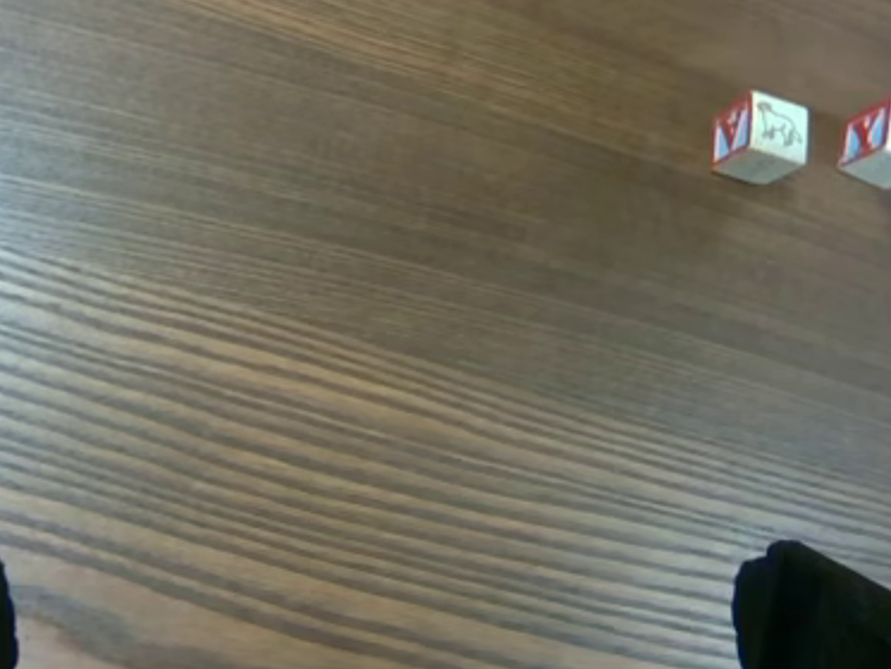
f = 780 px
> Does reaching the pale wooden cube @ <763, 125> mean moving the hand left or right?
a. right b. left
a
> Distance from the jaw tips to the pale wooden cube @ <763, 125> along the approach axis?
a. 11in b. 20in
a
